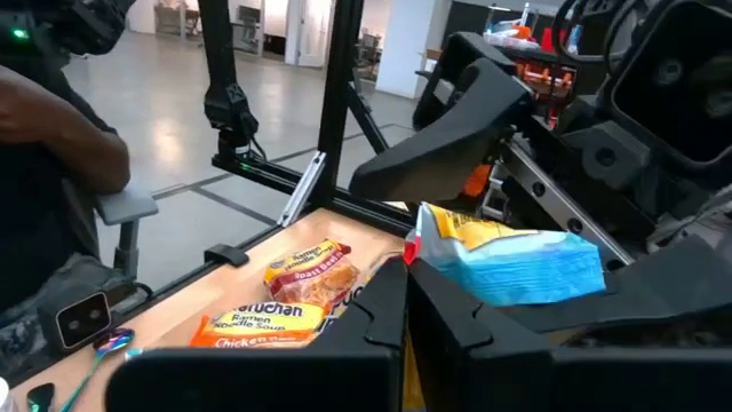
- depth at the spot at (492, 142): 0.15 m
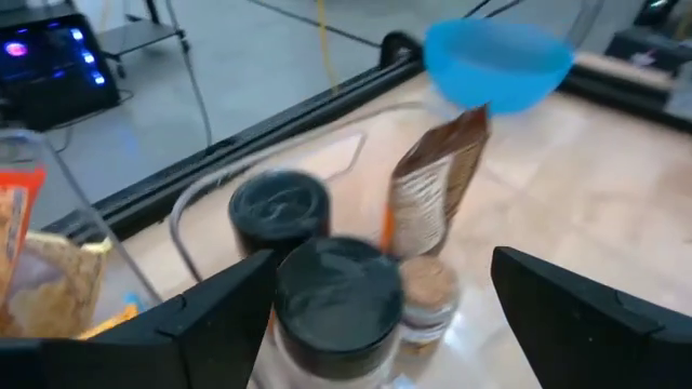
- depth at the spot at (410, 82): 0.47 m
